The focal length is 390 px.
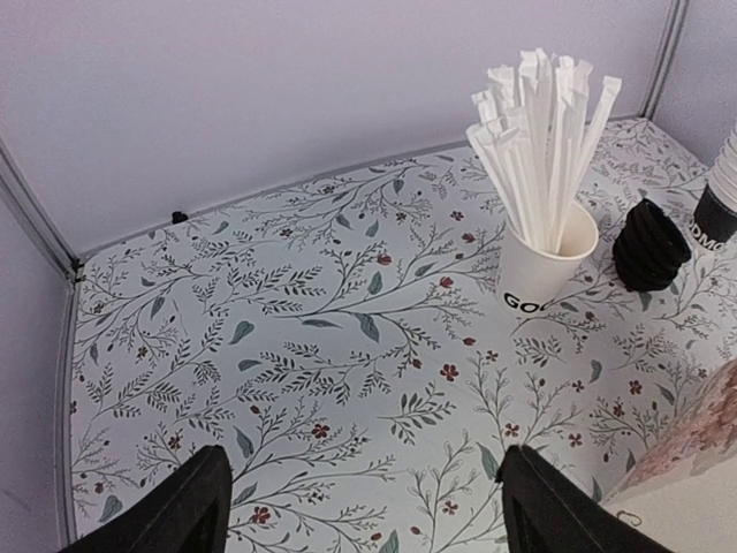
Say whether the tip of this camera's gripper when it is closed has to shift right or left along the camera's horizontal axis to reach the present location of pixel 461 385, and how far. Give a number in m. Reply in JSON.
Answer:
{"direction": "right", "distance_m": 0.087}

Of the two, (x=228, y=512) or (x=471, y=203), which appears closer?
(x=228, y=512)

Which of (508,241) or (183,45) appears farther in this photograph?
(183,45)

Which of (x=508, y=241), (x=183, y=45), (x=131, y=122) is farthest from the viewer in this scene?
(x=131, y=122)

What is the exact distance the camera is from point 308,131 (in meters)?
0.511

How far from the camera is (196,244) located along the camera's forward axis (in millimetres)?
469

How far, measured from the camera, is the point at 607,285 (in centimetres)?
40.1

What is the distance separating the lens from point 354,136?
0.543m

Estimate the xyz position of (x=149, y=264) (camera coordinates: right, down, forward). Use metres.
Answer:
(-0.277, -0.008, 0.453)

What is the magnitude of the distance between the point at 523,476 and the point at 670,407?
36.1cm

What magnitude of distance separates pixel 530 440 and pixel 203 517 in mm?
302

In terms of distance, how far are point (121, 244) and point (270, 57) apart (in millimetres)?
323

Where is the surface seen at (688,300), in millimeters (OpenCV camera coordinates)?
(406, 37, 377)

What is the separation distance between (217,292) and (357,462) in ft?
0.791

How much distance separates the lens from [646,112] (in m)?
0.700

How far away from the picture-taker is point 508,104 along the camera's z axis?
0.259 meters

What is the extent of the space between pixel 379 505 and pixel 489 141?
283mm

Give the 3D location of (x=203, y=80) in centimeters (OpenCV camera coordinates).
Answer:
(-19.3, -22.7, 40.4)

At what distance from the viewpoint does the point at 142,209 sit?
492mm

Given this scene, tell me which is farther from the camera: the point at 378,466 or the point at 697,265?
the point at 697,265

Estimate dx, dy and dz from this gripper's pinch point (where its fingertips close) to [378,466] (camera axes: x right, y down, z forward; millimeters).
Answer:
(11, 109, 203)

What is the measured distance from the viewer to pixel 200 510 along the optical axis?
7.4 centimetres

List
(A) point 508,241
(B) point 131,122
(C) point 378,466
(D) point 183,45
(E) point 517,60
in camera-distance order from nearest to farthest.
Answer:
(C) point 378,466, (A) point 508,241, (D) point 183,45, (B) point 131,122, (E) point 517,60

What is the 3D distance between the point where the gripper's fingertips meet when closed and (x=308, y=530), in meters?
0.233

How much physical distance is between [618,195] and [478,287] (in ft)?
1.018

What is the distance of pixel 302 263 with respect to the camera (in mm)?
441

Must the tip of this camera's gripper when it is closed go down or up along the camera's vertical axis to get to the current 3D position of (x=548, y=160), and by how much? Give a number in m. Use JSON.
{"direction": "up", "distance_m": 0.135}
